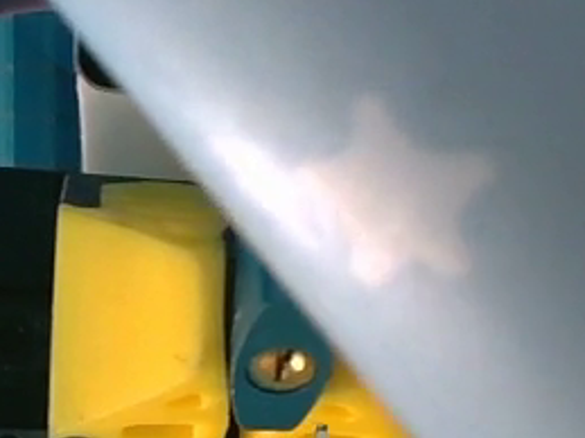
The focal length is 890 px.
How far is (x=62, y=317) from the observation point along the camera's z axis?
0.409 feet

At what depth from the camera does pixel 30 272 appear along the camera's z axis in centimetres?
18.2

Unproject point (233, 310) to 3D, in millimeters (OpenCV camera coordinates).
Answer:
(-7, 11, 109)

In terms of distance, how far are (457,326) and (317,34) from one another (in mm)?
19

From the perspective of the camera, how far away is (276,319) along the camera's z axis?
10.1cm

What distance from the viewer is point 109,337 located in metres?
0.12

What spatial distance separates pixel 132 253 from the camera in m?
0.12

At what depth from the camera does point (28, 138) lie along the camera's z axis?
2.395 ft

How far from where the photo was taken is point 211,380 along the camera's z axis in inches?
4.36

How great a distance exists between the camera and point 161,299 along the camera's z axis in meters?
0.11

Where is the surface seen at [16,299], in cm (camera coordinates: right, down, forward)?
(-5.7, 1.7, 18.3)

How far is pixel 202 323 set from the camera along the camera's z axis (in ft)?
0.36

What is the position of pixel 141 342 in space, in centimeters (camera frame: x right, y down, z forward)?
(-2.0, 1.6, 11.5)

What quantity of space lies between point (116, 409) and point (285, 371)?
0.089 ft
